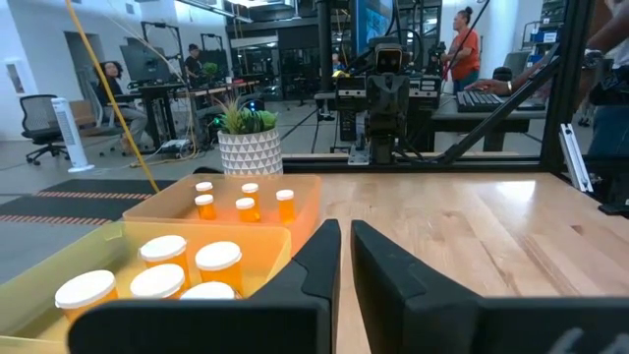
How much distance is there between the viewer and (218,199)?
23.40 inches

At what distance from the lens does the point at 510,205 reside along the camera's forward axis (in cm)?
54.5

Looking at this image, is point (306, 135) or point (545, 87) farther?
point (306, 135)

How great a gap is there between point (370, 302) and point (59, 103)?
197.47 inches

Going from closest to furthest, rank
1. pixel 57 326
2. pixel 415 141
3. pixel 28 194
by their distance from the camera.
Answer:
pixel 57 326, pixel 415 141, pixel 28 194

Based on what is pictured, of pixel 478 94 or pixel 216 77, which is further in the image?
pixel 216 77

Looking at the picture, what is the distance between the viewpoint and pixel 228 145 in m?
0.65

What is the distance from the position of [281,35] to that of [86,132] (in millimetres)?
3721

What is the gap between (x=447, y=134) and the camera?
1.09 metres

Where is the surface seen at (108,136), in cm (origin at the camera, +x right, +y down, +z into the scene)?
(-369.0, -77.7, 559.1)

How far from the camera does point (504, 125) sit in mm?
998

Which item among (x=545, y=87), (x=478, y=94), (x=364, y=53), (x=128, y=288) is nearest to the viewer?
(x=128, y=288)

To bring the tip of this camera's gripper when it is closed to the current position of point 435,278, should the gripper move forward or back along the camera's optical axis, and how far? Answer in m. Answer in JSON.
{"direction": "back", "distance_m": 0.044}

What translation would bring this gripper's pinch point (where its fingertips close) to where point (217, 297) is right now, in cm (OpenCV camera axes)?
(-9.2, 7.8, 15.3)

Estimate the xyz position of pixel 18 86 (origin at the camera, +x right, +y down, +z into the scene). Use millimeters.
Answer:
(-4484, -1411, 4735)

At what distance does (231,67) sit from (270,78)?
0.69m

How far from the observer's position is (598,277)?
0.36 metres

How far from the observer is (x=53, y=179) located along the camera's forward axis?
3.73m

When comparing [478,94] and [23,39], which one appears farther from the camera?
[23,39]

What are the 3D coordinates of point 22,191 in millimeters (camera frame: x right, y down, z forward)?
(-3189, 121, 3407)

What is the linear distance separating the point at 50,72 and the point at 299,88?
3.95 metres

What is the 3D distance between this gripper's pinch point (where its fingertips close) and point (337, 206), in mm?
474

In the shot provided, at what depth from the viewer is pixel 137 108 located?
4.26 m

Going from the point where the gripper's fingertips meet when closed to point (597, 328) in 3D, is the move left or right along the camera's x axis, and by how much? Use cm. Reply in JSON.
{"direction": "right", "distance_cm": 2.1}

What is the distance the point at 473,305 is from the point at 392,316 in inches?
1.21

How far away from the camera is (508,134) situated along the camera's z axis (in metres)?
1.05

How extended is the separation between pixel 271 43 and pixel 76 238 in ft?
13.05
